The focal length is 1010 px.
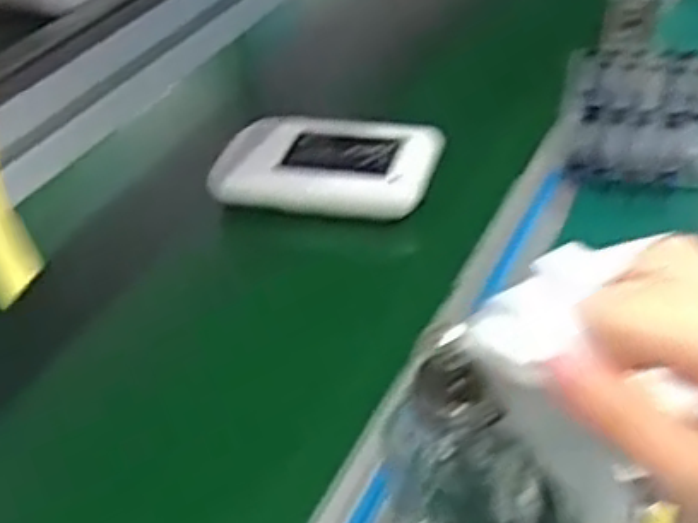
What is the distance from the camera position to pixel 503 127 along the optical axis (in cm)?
113.9

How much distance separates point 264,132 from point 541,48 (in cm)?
47.1

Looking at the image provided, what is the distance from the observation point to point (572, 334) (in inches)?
11.66

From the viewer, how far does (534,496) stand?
452 millimetres

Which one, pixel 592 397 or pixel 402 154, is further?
pixel 402 154

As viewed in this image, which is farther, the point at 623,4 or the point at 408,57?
the point at 408,57

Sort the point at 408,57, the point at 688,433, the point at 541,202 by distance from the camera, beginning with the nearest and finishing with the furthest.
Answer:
1. the point at 688,433
2. the point at 541,202
3. the point at 408,57

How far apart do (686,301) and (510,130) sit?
2.826 ft

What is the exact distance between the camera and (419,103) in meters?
1.179

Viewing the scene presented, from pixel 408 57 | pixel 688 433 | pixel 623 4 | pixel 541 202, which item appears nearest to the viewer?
pixel 688 433

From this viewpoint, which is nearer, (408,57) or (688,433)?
(688,433)

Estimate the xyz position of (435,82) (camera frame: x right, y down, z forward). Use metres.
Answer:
(0.101, -0.209, 1.165)

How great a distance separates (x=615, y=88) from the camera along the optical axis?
2.543 ft

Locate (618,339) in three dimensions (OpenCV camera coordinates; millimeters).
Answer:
(76, 21, 289)

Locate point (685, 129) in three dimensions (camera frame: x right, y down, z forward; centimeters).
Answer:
(23.5, -9.3, 70.4)

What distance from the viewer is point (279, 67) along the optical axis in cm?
120.9

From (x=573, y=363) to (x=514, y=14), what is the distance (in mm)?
884

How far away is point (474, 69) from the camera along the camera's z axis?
114.4 centimetres

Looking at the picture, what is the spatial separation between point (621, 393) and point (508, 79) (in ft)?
2.889

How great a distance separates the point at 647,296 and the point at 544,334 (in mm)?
31

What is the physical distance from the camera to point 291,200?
67.6 cm

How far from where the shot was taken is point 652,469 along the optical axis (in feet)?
0.945

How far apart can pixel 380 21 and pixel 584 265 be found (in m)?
0.893
